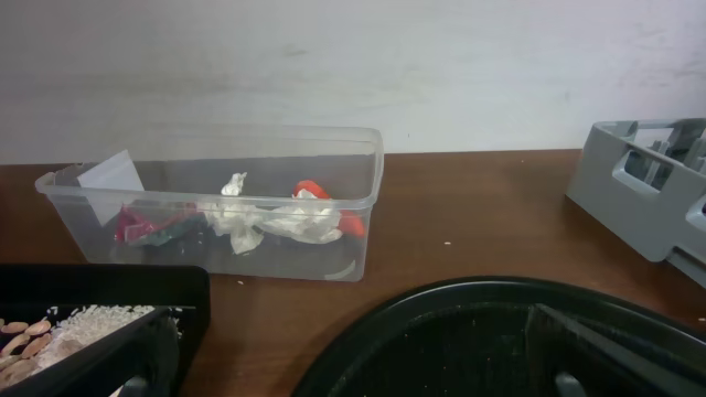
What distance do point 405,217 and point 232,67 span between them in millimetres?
343

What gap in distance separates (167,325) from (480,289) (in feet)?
0.948

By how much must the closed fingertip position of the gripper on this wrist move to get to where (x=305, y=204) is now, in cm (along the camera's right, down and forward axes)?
(-3.9, -3.0, 19.4)

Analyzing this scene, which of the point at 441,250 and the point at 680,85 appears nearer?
the point at 441,250

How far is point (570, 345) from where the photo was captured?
76 mm

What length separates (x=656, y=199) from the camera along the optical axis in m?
0.367

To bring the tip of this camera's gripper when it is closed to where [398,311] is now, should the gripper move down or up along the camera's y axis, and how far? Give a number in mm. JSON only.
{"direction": "down", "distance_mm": 62}

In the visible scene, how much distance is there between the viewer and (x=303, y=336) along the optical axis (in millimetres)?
300

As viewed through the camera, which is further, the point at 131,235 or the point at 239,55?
the point at 239,55

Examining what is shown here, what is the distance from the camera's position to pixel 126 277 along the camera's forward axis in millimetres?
310

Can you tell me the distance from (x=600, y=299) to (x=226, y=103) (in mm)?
542

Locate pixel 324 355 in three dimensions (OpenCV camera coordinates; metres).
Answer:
(-0.022, 0.113, 0.259)

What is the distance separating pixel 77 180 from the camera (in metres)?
0.349

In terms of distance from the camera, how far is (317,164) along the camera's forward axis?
489 millimetres

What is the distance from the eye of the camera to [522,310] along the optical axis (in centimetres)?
31.9

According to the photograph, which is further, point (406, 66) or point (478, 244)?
point (406, 66)

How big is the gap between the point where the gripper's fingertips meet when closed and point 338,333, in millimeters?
222

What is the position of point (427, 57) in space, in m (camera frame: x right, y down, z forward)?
(0.113, -0.221, 0.558)

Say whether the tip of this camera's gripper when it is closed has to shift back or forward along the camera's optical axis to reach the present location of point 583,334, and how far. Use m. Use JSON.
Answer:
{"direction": "back", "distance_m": 0.021}

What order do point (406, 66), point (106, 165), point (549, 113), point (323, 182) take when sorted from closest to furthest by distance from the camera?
point (106, 165) < point (323, 182) < point (406, 66) < point (549, 113)

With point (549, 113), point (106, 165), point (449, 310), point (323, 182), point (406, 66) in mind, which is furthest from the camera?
point (549, 113)

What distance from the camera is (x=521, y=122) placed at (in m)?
0.627

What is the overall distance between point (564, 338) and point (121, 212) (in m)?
0.351

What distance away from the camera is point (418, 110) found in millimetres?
599

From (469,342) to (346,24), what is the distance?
1.481ft

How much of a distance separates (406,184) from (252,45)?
307 millimetres

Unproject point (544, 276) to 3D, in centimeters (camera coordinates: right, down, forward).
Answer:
(19.5, 7.9, 36.7)
